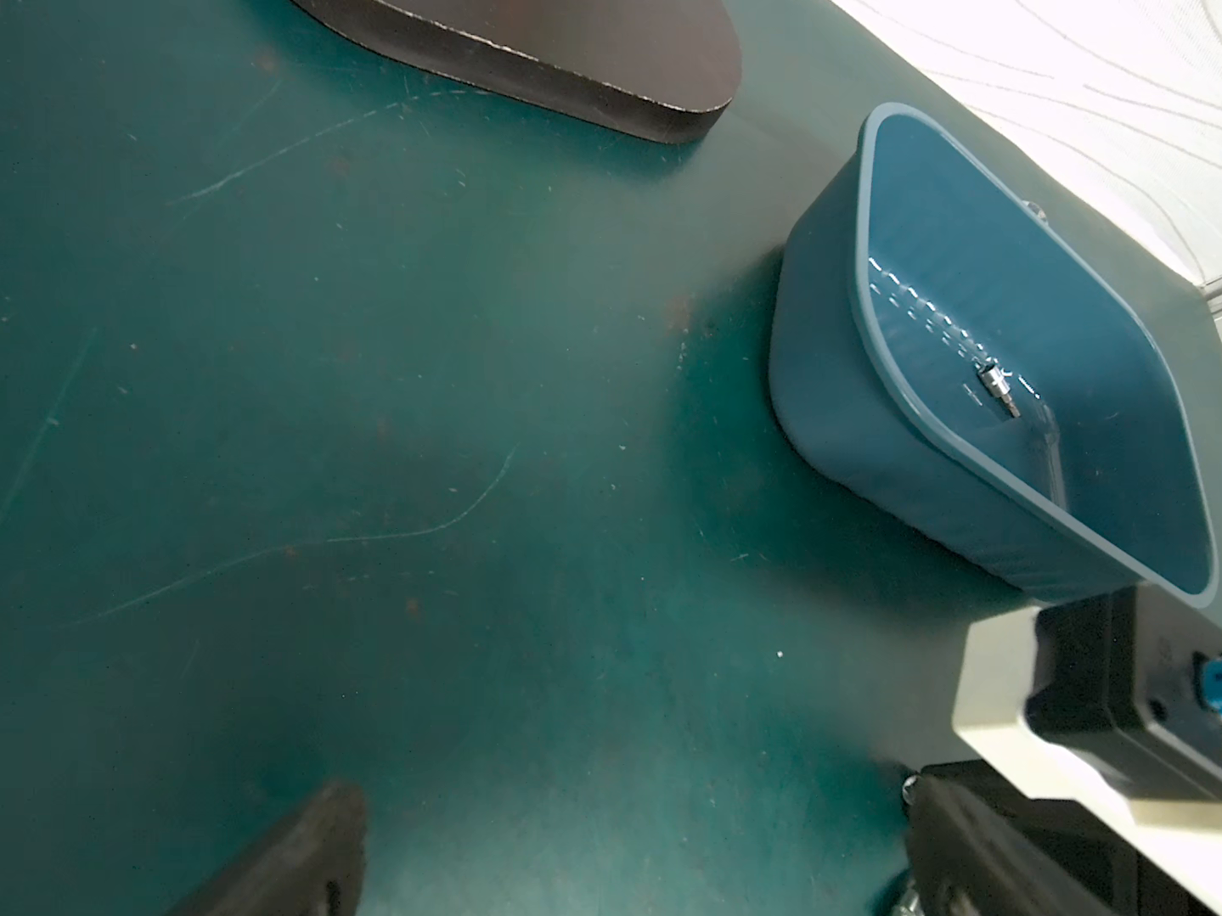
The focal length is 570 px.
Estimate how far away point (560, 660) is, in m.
0.169
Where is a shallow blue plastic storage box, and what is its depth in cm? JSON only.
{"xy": [929, 284], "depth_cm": 31.0}
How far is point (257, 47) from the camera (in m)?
0.177
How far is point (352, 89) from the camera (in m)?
0.190
